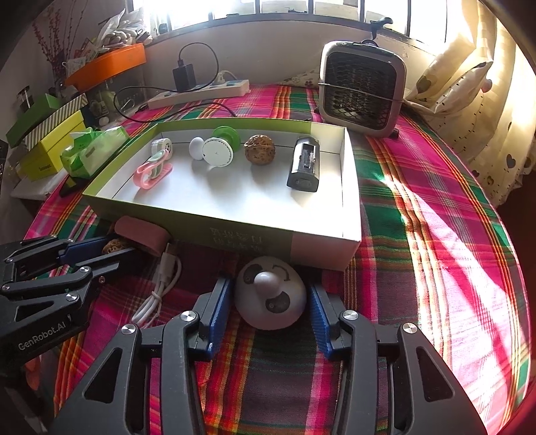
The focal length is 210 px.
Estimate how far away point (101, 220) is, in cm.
16.9
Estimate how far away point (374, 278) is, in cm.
12.4
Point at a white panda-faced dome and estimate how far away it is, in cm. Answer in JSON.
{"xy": [271, 301], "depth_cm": 10.0}
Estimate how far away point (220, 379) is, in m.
0.089
